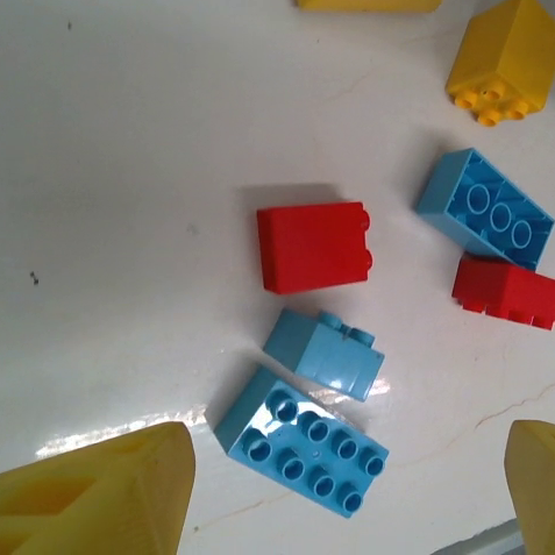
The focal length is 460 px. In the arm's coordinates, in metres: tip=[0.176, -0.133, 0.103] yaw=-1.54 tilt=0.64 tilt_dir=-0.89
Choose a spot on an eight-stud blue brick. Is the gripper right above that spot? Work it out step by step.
Eight-stud blue brick: at (300, 452)
Where the gripper would land: (225, 352)
Gap right in the picture ~ 0.023 m
Gap up in the picture ~ -0.037 m
Picture right, in the arm's axes = (cos(yaw), sin(yaw)) = (cos(-1.54), sin(-1.54)) = (0.031, -1.000)
Picture up, in the arm's axes = (-sin(yaw), cos(yaw)) = (1.000, 0.031)
Move = gap right * picture right + gap up * picture up = 0.023 * (0.031, -1.000) + (-0.037) * (1.000, 0.031) = (-0.036, -0.024) m
Target = tip + move = (0.176, -0.133) + (-0.036, -0.024) = (0.140, -0.157) m
Length of the move = sqrt((-0.036)**2 + (-0.024)**2) = 0.043 m
Lined up (within 0.02 m)? 0.043 >= 0.02, so no
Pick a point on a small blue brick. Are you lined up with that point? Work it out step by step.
Small blue brick: at (324, 354)
Where the gripper would land: (225, 352)
Gap right in the picture ~ 0.026 m
Gap up in the picture ~ 0.003 m
Picture right, in the arm's axes = (cos(yaw), sin(yaw)) = (cos(-1.54), sin(-1.54)) = (0.031, -1.000)
Picture up, in the arm's axes = (-sin(yaw), cos(yaw)) = (1.000, 0.031)
Move = gap right * picture right + gap up * picture up = 0.026 * (0.031, -1.000) + 0.003 * (1.000, 0.031) = (0.004, -0.026) m
Target = tip + move = (0.176, -0.133) + (0.004, -0.026) = (0.180, -0.159) m
Length of the move = sqrt(0.004**2 + (-0.026)**2) = 0.026 m
Lined up (within 0.02 m)? 0.026 >= 0.02, so no
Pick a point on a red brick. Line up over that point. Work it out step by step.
Red brick: at (314, 246)
Where the gripper would land: (225, 352)
Gap right in the picture ~ 0.030 m
Gap up in the picture ~ 0.040 m
Picture right, in the arm's axes = (cos(yaw), sin(yaw)) = (cos(-1.54), sin(-1.54)) = (0.031, -1.000)
Picture up, in the arm's axes = (-sin(yaw), cos(yaw)) = (1.000, 0.031)
Move = gap right * picture right + gap up * picture up = 0.030 * (0.031, -1.000) + 0.040 * (1.000, 0.031) = (0.041, -0.029) m
Target = tip + move = (0.176, -0.133) + (0.041, -0.029) = (0.217, -0.162) m
Length of the move = sqrt(0.041**2 + (-0.029)**2) = 0.050 m
Lined up to begin with (within 0.02 m)? 0.050 >= 0.02, so no
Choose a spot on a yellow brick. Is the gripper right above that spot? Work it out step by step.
Yellow brick: at (506, 61)
Where the gripper would land: (225, 352)
Gap right in the picture ~ 0.109 m
Gap up in the picture ~ 0.114 m
Picture right, in the arm's axes = (cos(yaw), sin(yaw)) = (cos(-1.54), sin(-1.54)) = (0.031, -1.000)
Picture up, in the arm's axes = (-sin(yaw), cos(yaw)) = (1.000, 0.031)
Move = gap right * picture right + gap up * picture up = 0.109 * (0.031, -1.000) + 0.114 * (1.000, 0.031) = (0.117, -0.105) m
Target = tip + move = (0.176, -0.133) + (0.117, -0.105) = (0.293, -0.238) m
Length of the move = sqrt(0.117**2 + (-0.105)**2) = 0.157 m
Lined up (within 0.02 m)? 0.157 >= 0.02, so no
